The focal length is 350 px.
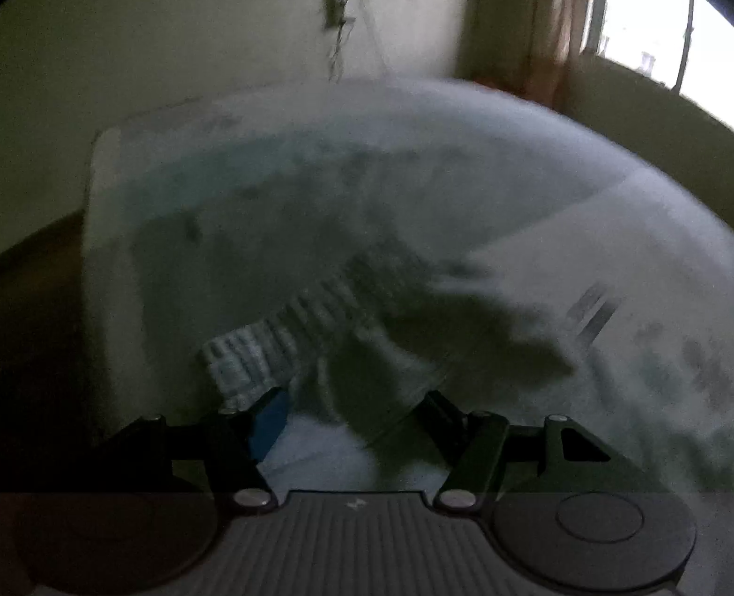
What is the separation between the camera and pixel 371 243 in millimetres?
301

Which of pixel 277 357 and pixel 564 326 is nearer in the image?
pixel 277 357

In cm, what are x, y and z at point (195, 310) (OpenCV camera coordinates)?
(-12.6, 0.8, 23.4)

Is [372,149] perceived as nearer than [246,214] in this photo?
No

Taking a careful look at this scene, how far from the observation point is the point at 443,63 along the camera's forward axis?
6.329 ft

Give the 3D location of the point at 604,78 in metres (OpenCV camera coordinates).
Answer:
(1.584, -1.503, 1.572)

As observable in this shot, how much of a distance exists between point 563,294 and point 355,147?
13.88 inches

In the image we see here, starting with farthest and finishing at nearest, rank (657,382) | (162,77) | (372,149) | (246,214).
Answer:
(162,77)
(372,149)
(246,214)
(657,382)

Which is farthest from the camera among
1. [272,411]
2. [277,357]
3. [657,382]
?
[657,382]

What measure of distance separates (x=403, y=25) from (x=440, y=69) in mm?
462

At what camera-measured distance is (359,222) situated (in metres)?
0.328

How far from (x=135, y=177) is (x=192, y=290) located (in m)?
0.302

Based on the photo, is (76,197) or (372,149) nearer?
(372,149)

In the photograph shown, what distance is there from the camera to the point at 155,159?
0.447 meters

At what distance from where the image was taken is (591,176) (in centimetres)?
57.6

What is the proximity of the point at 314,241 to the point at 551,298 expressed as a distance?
0.215m

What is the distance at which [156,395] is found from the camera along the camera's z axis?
0.596ft

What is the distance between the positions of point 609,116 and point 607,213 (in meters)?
2.042

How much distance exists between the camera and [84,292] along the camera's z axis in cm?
23.9

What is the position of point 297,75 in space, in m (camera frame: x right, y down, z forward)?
(-0.344, -1.124, 1.467)

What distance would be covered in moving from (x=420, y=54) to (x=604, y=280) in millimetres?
2111

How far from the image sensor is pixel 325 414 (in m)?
0.137

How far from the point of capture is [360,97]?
78.3cm
